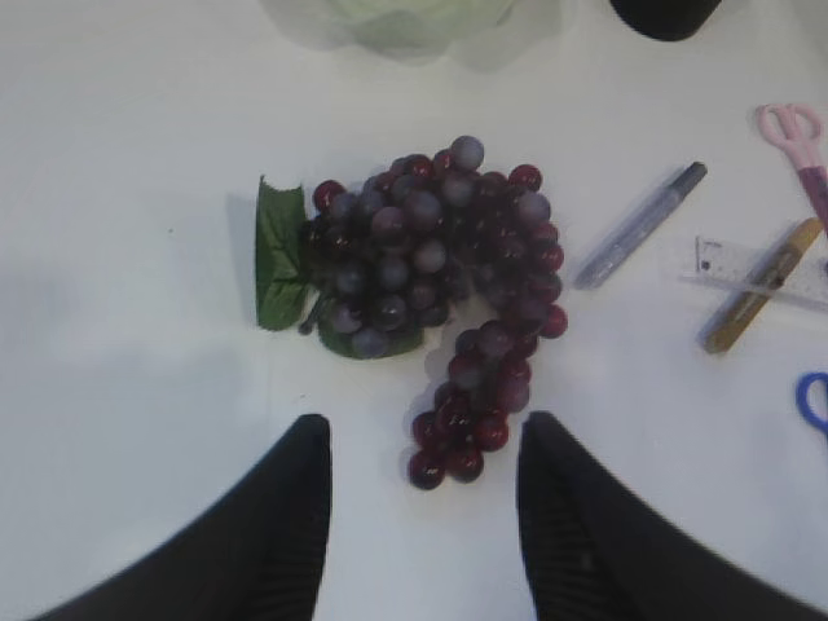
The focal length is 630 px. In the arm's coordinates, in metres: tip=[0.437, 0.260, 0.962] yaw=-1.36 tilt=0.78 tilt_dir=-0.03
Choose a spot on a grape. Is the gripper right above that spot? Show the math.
Grape: at (440, 285)
Going straight down, the gripper lands at: (323, 509)
Offset right in the image ≈ 0.051 m
Offset up in the image ≈ 0.108 m
Image right, in the arm's axes = (cos(yaw), sin(yaw)) = (cos(-1.36), sin(-1.36)) = (0.209, -0.978)
Image up, in the arm's axes = (-sin(yaw), cos(yaw)) = (0.978, 0.209)
Move = offset right · image right + offset up · image up = 0.051 · (0.209, -0.978) + 0.108 · (0.978, 0.209) = (0.116, -0.027) m
Target = tip + move = (0.437, 0.260) + (0.116, -0.027) = (0.553, 0.233) m
Length of the move = √(0.116² + (-0.027)²) = 0.119 m
Lined up (within 0.02 m)? 0.119 ≥ 0.02, so no
